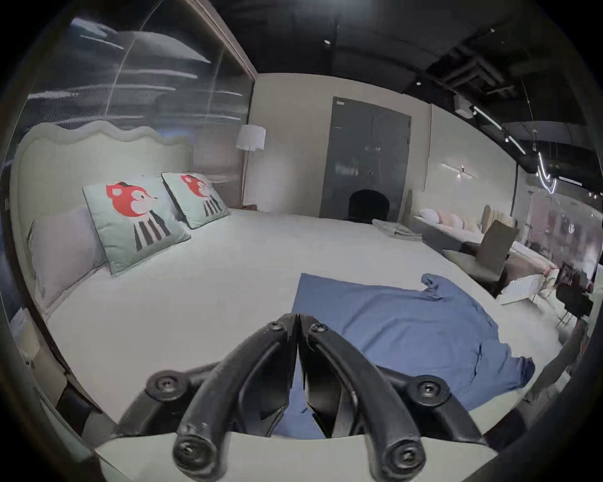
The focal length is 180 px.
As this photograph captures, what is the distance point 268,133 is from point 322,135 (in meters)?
0.896

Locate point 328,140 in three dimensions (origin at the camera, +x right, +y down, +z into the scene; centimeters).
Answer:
(43.5, -165.4, 261.1)

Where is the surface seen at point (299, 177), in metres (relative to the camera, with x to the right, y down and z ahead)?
(-0.044, -1.048, 2.830)

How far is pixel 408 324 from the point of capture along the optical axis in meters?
0.365

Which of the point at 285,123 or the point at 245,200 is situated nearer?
the point at 285,123

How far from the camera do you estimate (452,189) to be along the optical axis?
2.659m

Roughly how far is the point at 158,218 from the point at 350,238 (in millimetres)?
973

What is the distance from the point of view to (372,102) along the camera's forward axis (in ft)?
7.593

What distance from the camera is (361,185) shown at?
9.327 feet

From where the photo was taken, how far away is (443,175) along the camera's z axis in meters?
2.601

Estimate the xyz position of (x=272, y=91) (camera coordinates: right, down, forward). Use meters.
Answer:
(-0.516, -2.574, 2.346)

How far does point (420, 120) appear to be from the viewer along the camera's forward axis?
7.605ft

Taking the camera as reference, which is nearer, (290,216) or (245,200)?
(290,216)

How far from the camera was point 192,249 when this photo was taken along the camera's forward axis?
648 millimetres

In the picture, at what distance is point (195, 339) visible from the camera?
0.281 m

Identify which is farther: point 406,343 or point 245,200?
point 245,200

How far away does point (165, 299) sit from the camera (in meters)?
0.359

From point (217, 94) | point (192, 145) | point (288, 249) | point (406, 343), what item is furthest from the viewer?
point (217, 94)

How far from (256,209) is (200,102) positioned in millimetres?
1393

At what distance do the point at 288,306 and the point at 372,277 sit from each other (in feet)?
1.065

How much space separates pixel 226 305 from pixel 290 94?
3.287 m

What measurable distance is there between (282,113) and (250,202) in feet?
5.394

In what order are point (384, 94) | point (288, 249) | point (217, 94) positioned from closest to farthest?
point (288, 249), point (217, 94), point (384, 94)
